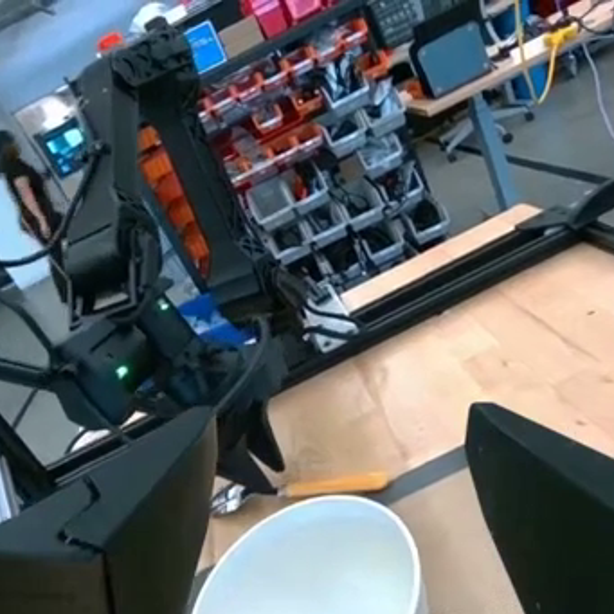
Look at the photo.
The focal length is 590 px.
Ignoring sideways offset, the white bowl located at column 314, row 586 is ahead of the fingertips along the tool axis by 0.225 m.
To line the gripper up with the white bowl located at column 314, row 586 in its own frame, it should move 0.011 m to the right and 0.259 m down.
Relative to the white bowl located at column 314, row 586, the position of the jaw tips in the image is higher.
